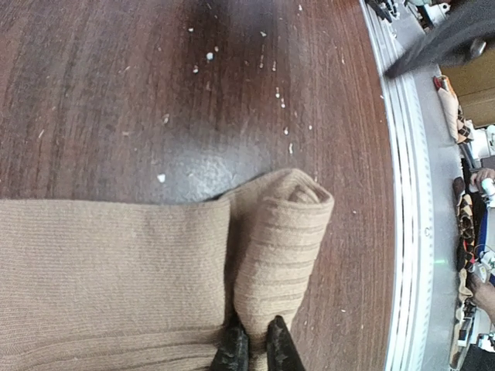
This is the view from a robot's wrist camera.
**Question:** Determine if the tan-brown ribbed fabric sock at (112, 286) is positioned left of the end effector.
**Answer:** Yes.

